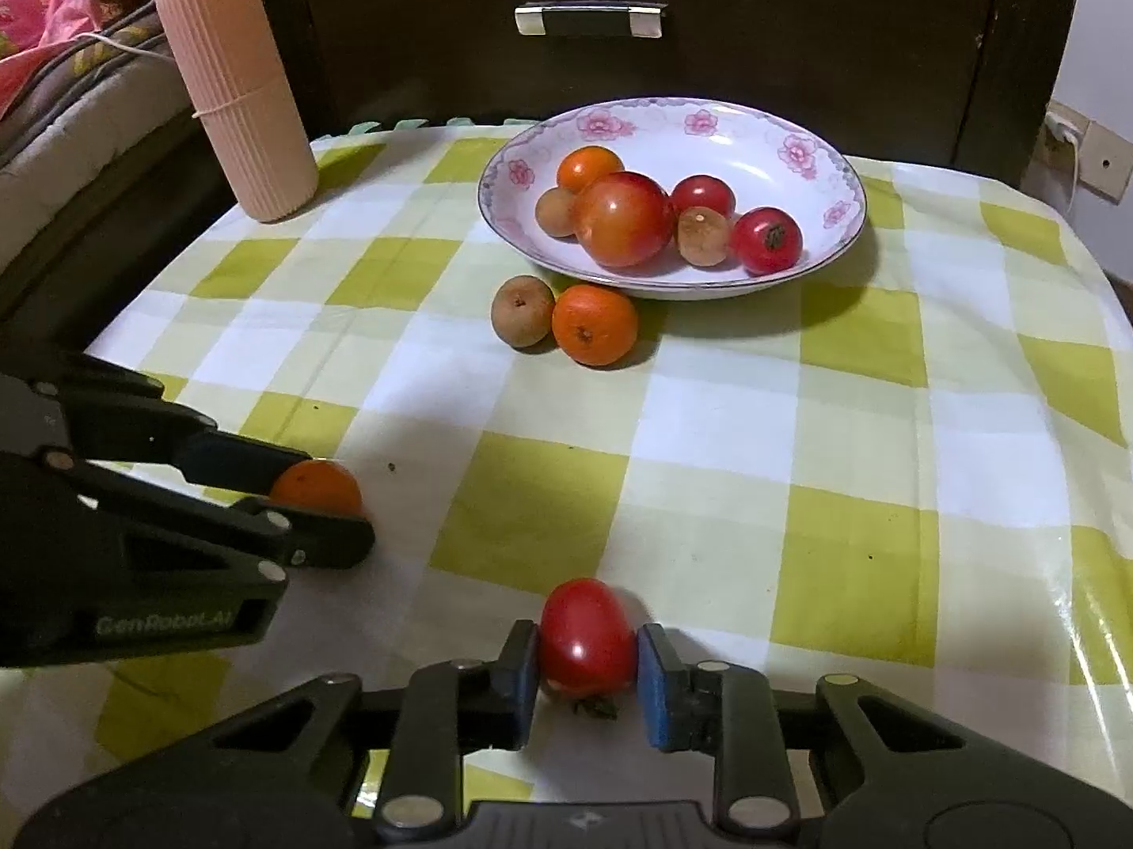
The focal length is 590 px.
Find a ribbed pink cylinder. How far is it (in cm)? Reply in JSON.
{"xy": [240, 86], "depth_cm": 23.0}
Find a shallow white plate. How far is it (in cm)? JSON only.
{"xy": [802, 149], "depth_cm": 26.2}
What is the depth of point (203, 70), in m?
0.21
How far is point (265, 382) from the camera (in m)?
0.24
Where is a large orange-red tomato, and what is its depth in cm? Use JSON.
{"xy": [624, 218], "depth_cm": 22.4}
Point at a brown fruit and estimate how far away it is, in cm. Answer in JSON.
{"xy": [522, 312], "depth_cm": 22.2}
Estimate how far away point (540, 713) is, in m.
0.17
